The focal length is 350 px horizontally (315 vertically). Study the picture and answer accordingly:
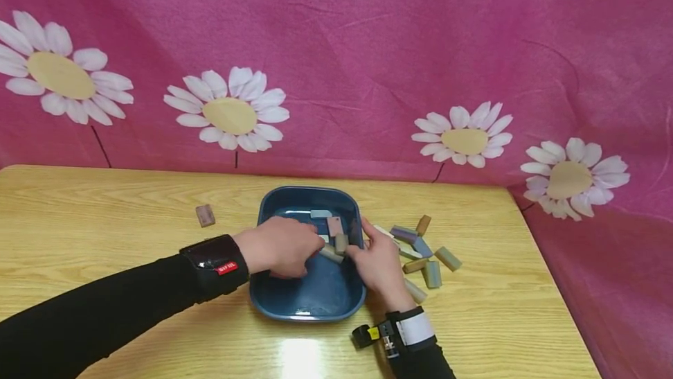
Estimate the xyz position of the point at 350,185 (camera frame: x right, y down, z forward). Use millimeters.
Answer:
(27, -8, 697)

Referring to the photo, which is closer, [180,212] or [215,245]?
[215,245]

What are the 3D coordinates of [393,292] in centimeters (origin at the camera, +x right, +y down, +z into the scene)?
(7.6, 15.3, 46.9)

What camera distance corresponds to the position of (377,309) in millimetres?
527

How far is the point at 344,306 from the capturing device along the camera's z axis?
536 millimetres

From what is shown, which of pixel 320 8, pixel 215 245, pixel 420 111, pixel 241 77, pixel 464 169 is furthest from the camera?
pixel 464 169

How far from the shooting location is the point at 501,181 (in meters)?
0.720

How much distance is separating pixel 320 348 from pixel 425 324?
15.3cm

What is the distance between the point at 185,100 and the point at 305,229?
0.272 meters

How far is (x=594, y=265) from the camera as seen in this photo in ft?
1.856

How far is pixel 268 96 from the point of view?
513 millimetres

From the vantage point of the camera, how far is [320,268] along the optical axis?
569 millimetres

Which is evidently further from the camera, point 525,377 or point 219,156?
point 219,156

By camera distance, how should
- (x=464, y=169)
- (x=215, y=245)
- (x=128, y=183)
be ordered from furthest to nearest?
(x=464, y=169), (x=128, y=183), (x=215, y=245)

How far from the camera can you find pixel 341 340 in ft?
1.655

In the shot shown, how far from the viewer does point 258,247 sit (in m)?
0.387

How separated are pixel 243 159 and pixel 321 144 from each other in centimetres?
14.8

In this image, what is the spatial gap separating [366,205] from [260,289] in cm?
26.9

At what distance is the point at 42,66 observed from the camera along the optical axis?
0.455 m

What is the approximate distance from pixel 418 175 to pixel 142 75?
52.4 centimetres

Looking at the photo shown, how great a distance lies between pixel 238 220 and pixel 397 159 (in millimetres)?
325

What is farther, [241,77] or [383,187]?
[383,187]

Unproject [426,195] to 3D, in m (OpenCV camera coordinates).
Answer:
(0.185, 0.013, 0.722)
